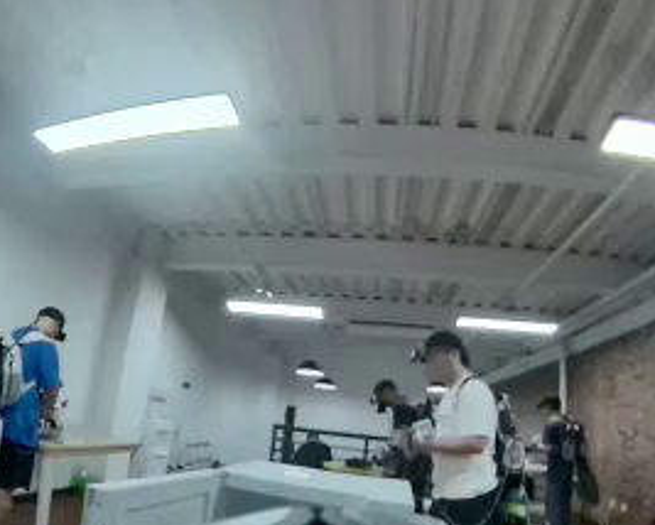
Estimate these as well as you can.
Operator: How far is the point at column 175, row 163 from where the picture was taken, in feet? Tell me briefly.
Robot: Seen from the camera, the point at column 175, row 163 lies at a depth of 8.0ft.
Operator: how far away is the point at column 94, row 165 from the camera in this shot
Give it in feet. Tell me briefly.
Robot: Measured from the camera, the point at column 94, row 165 is 8.4ft away.
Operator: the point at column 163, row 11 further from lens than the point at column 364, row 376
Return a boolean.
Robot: False
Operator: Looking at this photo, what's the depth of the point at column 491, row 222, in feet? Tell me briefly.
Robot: The point at column 491, row 222 is at a depth of 10.5ft.
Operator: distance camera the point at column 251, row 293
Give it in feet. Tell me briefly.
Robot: The estimated depth of the point at column 251, row 293 from the camera is 17.6ft.
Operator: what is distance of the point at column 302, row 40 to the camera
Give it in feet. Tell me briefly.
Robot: The point at column 302, row 40 is at a depth of 6.1ft.
